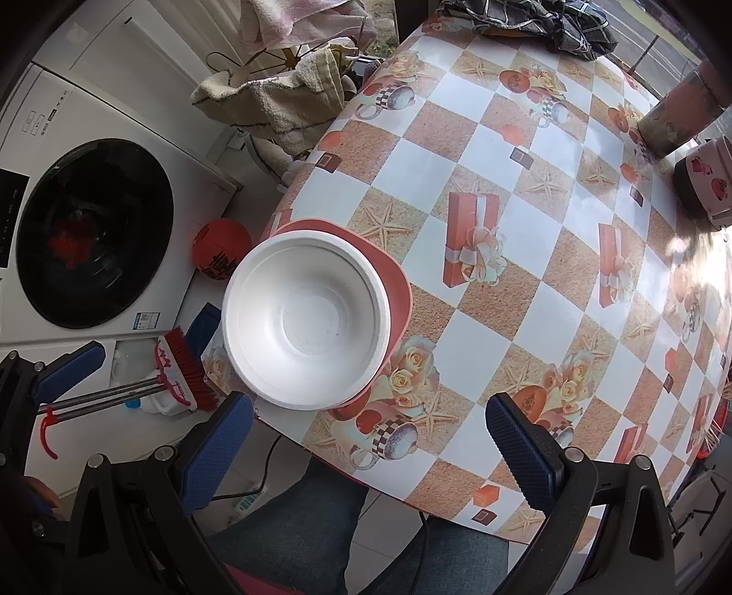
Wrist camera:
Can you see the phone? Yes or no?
No.
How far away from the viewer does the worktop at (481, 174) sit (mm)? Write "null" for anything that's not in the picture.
241
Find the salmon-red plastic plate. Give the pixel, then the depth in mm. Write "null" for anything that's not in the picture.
(394, 284), 221mm
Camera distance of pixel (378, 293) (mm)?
188
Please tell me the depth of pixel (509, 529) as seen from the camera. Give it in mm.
228
